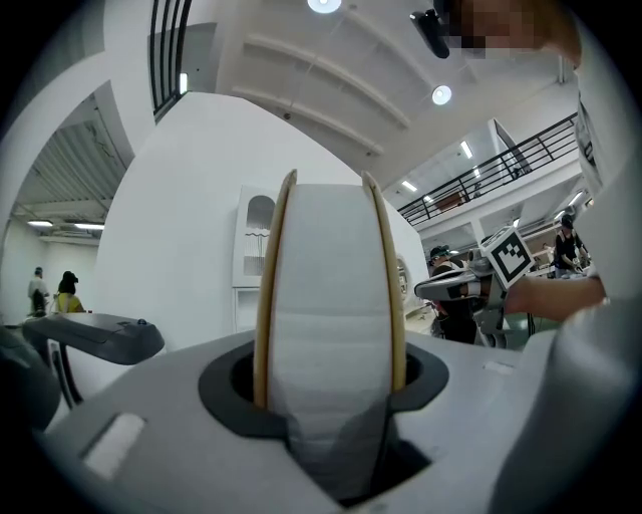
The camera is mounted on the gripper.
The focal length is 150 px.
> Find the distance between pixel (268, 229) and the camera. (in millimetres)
875 mm.
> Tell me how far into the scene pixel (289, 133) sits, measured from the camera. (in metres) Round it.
1.50 m.
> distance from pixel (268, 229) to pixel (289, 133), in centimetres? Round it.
145 cm.
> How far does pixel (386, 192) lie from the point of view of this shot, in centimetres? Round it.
526 cm.
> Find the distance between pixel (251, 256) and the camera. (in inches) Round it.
31 in.
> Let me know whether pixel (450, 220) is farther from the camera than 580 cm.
No.
